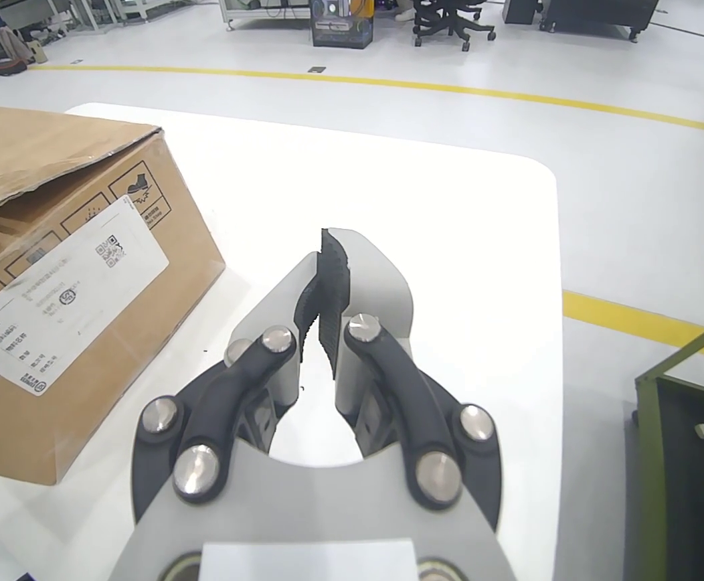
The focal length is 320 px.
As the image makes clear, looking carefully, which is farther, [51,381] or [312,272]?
[51,381]

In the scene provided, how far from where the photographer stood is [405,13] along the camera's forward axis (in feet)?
8.832

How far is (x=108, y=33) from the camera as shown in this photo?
322.3 centimetres

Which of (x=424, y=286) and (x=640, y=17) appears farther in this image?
(x=640, y=17)

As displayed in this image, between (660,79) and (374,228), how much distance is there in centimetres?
286.7

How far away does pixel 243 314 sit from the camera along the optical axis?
314 millimetres

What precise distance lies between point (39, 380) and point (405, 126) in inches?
71.20

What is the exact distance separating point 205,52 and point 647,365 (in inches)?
138.85

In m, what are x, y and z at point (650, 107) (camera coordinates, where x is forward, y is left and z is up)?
(1.718, -1.724, 1.032)

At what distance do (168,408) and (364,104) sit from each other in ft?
6.840

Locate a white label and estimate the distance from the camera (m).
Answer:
[56, 306], 0.183 m

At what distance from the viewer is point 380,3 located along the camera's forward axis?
9.301 ft

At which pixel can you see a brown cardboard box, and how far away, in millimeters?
(42, 233), 162 millimeters

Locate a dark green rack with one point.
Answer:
(698, 434)

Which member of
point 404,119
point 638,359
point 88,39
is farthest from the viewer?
point 88,39

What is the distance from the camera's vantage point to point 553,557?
0.204m

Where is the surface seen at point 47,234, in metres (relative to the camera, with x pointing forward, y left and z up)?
(0.164, 0.177, 0.031)

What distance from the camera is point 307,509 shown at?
0.193 feet

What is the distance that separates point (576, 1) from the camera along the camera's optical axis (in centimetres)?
223.4

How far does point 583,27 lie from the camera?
253.3cm
